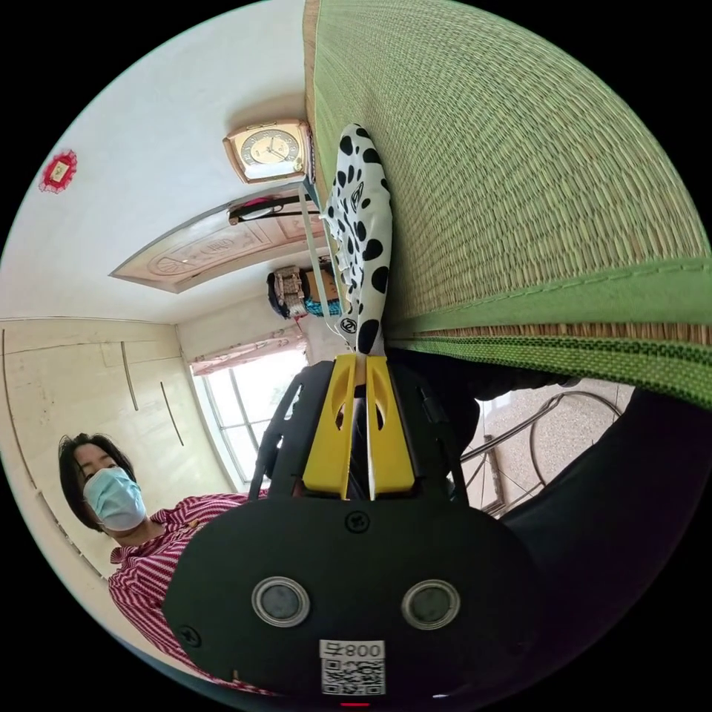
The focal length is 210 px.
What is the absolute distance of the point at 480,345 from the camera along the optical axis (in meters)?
0.076

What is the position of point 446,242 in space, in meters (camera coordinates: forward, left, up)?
(0.078, -0.042, 0.055)

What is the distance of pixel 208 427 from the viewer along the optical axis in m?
2.385

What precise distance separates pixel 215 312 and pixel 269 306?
2.389ft

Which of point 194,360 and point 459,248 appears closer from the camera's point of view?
point 459,248

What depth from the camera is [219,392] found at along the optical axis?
2.512m

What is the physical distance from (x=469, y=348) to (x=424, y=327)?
1.58 inches

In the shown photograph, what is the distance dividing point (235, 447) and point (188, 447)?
803 mm

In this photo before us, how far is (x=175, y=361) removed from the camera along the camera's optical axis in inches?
80.28

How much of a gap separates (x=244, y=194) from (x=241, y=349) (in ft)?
5.972

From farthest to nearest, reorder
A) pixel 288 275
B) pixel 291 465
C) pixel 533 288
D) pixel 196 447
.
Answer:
pixel 196 447 → pixel 288 275 → pixel 291 465 → pixel 533 288

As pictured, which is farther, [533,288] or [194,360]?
[194,360]

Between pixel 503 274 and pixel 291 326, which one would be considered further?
pixel 291 326

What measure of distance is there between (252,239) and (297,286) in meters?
0.566

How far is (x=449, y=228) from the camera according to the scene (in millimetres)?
73

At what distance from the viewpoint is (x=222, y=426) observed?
8.521 feet

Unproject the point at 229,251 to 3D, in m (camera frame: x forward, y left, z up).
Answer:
(1.216, 0.902, 0.816)

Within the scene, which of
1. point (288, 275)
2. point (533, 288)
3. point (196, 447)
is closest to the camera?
point (533, 288)

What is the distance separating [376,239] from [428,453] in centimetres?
12.3

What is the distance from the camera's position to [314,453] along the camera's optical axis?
0.223 feet

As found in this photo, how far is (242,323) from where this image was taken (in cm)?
220.8

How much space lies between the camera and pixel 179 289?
1.371 meters

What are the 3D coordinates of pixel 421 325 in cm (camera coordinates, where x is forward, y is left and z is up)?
(12.3, -4.2, 2.4)
